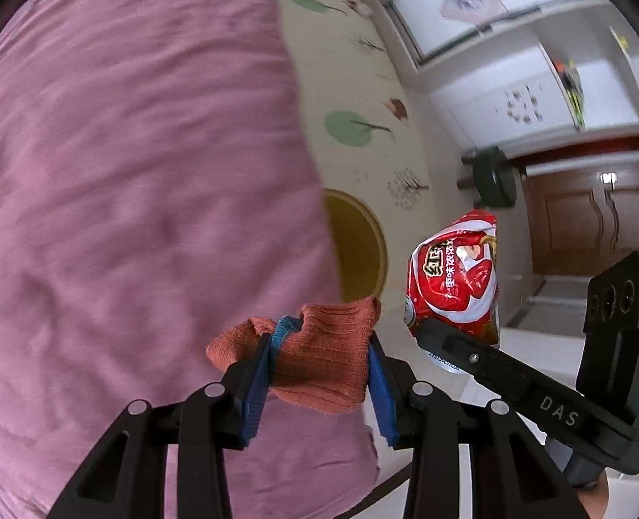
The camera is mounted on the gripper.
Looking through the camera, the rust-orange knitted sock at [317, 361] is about 101 mm away.
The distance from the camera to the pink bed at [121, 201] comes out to 146 mm.
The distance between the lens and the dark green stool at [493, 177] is 1045 mm.
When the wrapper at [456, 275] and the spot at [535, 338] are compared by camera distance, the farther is the spot at [535, 338].
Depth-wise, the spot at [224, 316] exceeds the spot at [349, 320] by 67 mm.
